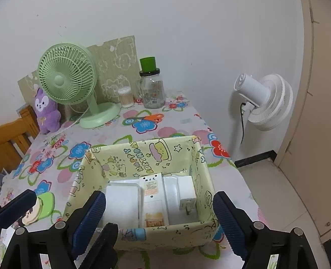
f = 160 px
camera to the white plug adapter at [187, 193] distance pls
I need it in inches. Leave out the unit. 8.9
Okay, how far behind the yellow cartoon-print box at [135, 239] does the long white labelled pack at [154, 196] sit, in inches? Leave out the unit. 4.4
How much distance lies between the long white labelled pack at [154, 196] and the yellow cartoon-print box at [135, 239], point to point, in inches? Leave out the unit. 4.4
